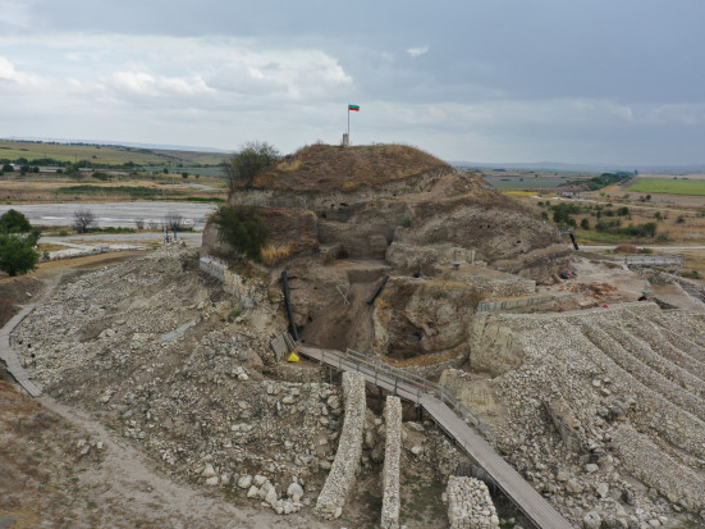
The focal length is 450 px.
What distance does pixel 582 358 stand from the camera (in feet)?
69.9

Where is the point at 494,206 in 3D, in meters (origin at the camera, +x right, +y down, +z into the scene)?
(10.22, -4.15, 32.82)

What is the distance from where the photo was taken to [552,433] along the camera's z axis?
18.5 m

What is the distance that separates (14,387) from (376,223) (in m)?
23.5

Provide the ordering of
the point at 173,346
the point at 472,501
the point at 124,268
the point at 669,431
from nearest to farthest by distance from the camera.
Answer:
the point at 472,501 → the point at 669,431 → the point at 173,346 → the point at 124,268

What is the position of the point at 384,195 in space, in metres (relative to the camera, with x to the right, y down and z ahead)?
(2.44, -5.29, 34.74)

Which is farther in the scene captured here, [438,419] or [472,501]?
[438,419]

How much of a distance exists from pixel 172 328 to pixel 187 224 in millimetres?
56662

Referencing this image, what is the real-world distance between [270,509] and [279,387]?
5.89m

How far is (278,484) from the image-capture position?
1672cm

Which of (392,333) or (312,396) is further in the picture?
(392,333)

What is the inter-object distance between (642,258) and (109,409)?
41.5 m

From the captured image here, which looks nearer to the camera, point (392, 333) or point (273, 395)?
point (273, 395)

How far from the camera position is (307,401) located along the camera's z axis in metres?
20.0

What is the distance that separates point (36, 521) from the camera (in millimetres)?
13686

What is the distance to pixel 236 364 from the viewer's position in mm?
22101

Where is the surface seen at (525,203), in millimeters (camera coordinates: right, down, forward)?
(13597, -4846, 35920)

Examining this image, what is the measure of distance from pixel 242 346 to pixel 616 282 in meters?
26.8

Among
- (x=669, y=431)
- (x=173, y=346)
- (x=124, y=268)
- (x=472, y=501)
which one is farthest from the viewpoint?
(x=124, y=268)

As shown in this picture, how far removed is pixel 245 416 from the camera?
64.2ft

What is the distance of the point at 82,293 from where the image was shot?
3405cm

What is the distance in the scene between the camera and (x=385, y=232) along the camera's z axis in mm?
33745

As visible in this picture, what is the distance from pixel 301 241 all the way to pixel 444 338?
11.0 meters
